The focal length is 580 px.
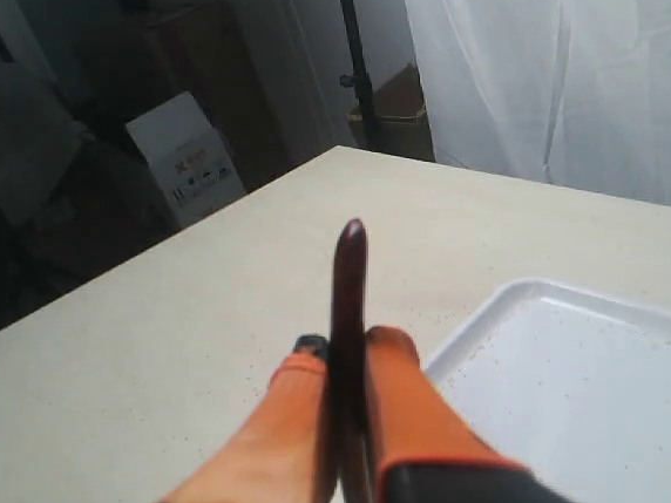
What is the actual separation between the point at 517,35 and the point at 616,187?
218mm

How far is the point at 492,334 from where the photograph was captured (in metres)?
0.430

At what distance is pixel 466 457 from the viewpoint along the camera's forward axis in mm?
66

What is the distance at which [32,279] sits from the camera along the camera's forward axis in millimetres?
1272

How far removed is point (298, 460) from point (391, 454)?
13mm

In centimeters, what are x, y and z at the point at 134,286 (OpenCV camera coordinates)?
(-22.2, 3.8, 64.7)

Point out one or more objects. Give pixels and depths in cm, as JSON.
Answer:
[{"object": "spoon handle", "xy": [350, 283], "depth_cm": 10.7}, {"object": "dark stand", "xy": [356, 60], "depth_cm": 87.3}, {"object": "tray", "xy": [578, 388], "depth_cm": 36.9}]

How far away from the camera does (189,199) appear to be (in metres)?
1.464

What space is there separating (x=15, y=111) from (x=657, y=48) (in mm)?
1452

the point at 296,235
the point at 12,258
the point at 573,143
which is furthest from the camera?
the point at 12,258

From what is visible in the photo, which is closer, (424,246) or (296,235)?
(424,246)

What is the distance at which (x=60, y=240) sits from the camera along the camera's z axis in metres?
1.457

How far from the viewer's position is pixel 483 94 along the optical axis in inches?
30.02

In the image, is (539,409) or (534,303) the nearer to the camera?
(539,409)

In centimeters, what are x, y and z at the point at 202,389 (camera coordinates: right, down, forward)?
(-10.5, 10.9, 46.7)

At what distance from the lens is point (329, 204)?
0.696 meters

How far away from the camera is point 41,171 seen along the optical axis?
1.427 m
